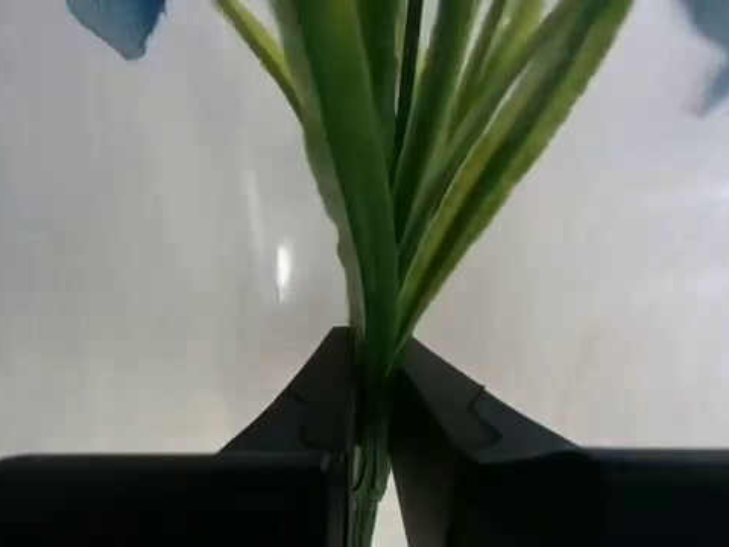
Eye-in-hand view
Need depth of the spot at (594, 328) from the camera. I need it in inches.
7.6 in.

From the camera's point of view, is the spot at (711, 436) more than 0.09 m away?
Yep

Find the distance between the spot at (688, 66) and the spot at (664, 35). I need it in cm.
Approximately 1.5 cm.

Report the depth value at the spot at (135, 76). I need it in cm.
Depth: 18.7 cm.

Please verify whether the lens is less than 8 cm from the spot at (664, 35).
Nope

